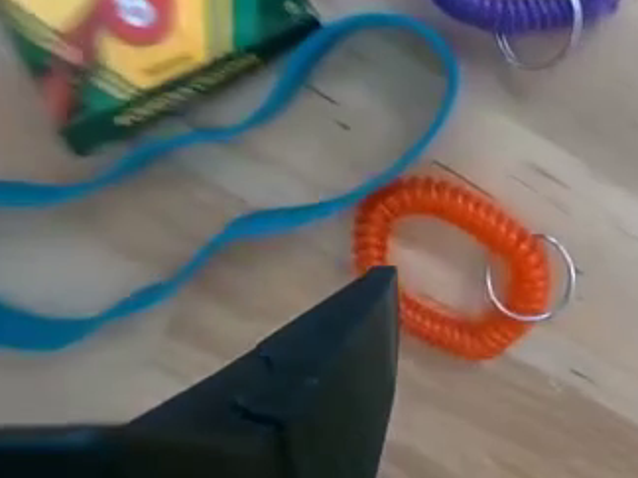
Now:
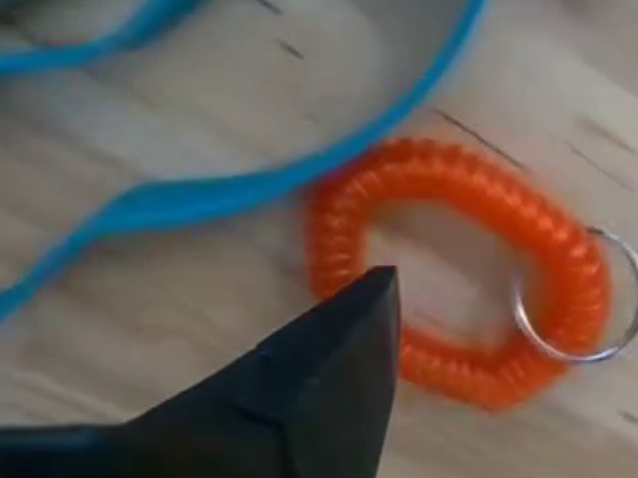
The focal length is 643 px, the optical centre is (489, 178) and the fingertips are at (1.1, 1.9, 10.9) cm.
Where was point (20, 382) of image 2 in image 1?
[165, 348]
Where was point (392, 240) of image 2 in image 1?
[405, 244]
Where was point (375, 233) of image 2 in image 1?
[394, 239]
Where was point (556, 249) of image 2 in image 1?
[513, 248]
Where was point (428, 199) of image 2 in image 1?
[427, 216]
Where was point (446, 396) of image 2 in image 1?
[443, 350]
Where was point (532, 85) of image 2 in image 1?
[492, 143]
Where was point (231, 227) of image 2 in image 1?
[300, 238]
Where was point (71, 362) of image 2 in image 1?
[197, 332]
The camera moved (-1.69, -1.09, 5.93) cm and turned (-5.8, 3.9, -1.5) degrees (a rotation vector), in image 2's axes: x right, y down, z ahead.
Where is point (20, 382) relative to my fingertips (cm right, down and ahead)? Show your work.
In image 1: (165, 348)
Lens distortion: small
With the camera's turn undone = (165, 348) rotated by (5.8, -3.9, 1.5) degrees = (112, 276)
Shift in y = 276 - 382 = -106 px
Pixels from centre = 276 - 178 = 98 px
Depth = (focal length * move down - pixels from centre * move ahead) / shift = (643 * (-1.09) - 98 * 5.93) / (-106) = (-700.87 - 581.14) / (-106) = -1282.01 / (-106) = 12.1 cm
Right of the camera ~ -9.0 cm
Down from the camera ~ 3.9 cm
Offset = (right, down, depth) - fingertips = (-9.0, 3.9, 12.1) - (1.1, 1.9, 10.9) = (-10.1, 2.0, 1.2) cm
If I closed now, would that point be between the fingertips? no
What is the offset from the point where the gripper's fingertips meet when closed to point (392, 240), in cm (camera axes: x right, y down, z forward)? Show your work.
In image 1: (405, 244)
Lens distortion: small
With the camera's turn undone = (405, 244) rotated by (5.8, -3.9, 1.5) degrees = (360, 176)
Shift in y = 176 - 240 = -64 px
Pixels from centre = 176 - 178 = -2 px
Depth = (focal length * move down - pixels from centre * move ahead) / shift = (643 * (-1.09) - (-2) * 5.93) / (-64) = (-700.87 - (-11.86)) / (-64) = -689.01 / (-64) = 10.8 cm
Right of the camera = (x - centre x) * depth / focal length = (392 - 489) * 10.8 / 643 = -1.6 cm
Down from the camera = (y - centre y) * depth / focal length = (240 - 178) * 10.8 / 643 = 1.0 cm
Offset = (right, down, depth) - fingertips = (-1.6, 1.0, 10.8) - (1.1, 1.9, 10.9) = (-2.7, -0.9, -0.1) cm
If I closed now, would that point be between the fingertips? maybe
